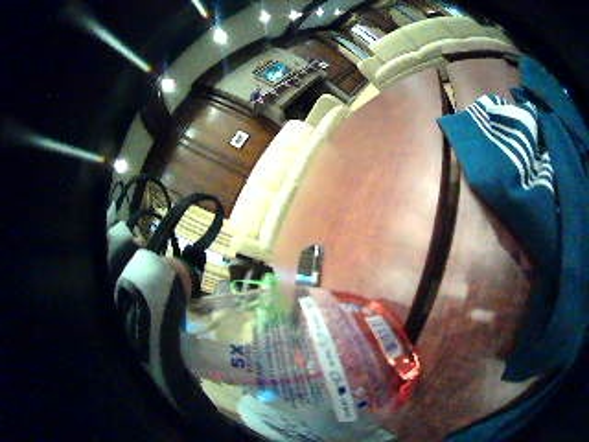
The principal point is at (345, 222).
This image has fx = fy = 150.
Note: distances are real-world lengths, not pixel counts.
<question>Distance, the point at (470, 277) to the point at (334, 223)?</question>
<answer>0.211 metres</answer>
<question>Distance, the point at (335, 234) to the point at (464, 236)?</question>
<answer>0.180 metres</answer>
<question>Distance, the point at (402, 197) to the point at (341, 253)?</question>
<answer>0.110 metres</answer>
<question>Tell which is farther away: the point at (378, 229) or the point at (335, 234).</question>
<answer>the point at (335, 234)</answer>
<question>Guess how far the point at (402, 197) is from the lens.</question>
<answer>0.157 metres</answer>
<question>Which of the point at (334, 223) and the point at (464, 236) is the camera farther from?</question>
<answer>the point at (334, 223)</answer>
<question>depth of the point at (470, 277)</question>
<answer>0.081 metres</answer>
